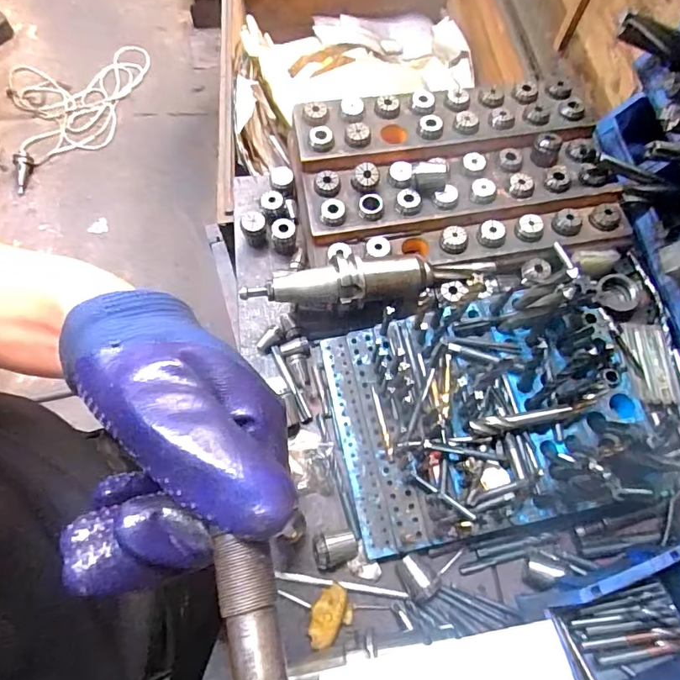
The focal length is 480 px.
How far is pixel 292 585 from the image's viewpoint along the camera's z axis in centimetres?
46.4

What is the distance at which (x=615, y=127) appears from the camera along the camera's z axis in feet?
2.033

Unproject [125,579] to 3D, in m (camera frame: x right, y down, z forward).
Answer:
(-0.079, 0.088, 0.176)

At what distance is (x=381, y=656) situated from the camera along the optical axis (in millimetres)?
405

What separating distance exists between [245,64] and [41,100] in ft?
3.957

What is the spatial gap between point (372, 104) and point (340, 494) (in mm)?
467

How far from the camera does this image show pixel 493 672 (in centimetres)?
39.0

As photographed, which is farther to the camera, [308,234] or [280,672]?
[308,234]

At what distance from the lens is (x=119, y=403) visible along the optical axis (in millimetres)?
170

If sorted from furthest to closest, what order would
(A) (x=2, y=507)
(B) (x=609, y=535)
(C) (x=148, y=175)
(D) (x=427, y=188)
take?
(C) (x=148, y=175), (D) (x=427, y=188), (B) (x=609, y=535), (A) (x=2, y=507)

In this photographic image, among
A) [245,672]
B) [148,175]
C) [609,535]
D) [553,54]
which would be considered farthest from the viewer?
[148,175]

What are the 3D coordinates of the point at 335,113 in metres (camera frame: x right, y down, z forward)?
(-0.005, -0.281, 0.596)

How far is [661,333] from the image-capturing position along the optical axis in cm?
54.8

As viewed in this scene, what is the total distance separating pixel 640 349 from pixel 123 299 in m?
0.537

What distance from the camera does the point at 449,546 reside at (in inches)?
18.87

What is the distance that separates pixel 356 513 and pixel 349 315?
22.4cm

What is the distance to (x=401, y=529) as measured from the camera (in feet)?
1.540

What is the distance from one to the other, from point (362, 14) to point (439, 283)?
1144 millimetres

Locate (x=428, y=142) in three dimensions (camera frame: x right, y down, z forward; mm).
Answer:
(106, -238, 580)

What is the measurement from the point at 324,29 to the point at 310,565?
126.0cm

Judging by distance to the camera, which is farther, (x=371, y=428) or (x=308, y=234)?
(x=308, y=234)

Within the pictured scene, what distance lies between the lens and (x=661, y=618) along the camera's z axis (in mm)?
427

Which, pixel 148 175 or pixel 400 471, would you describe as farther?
pixel 148 175
